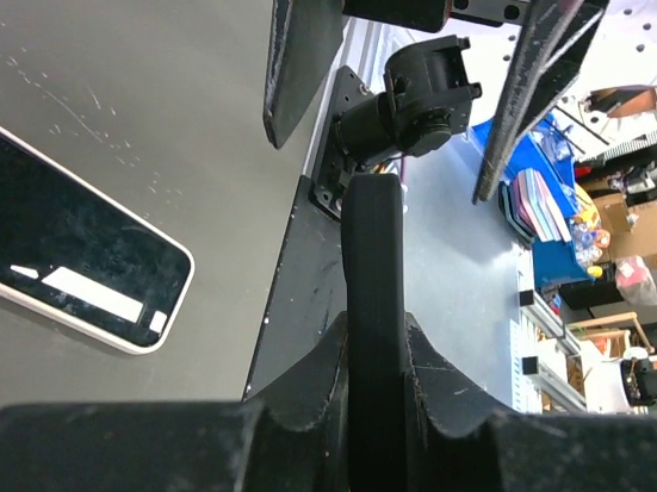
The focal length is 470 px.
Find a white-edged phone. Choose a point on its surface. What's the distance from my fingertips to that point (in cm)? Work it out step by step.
Where the fingertips would meet: at (377, 323), depth ≈ 14.9 cm
White-edged phone: at (73, 256), depth ≈ 25.3 cm
Ahead = object depth - fingertip depth = 25.3 - 14.9 = 10.4 cm
Right of the fingertips ≈ -16.6 cm
Down from the fingertips ≈ -2.3 cm
Distance = sqrt(ahead^2 + right^2 + down^2) = sqrt(10.4^2 + (-16.6)^2 + (-2.3)^2) = 19.7 cm
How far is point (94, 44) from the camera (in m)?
0.304
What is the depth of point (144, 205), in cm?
30.6
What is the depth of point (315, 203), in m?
0.443
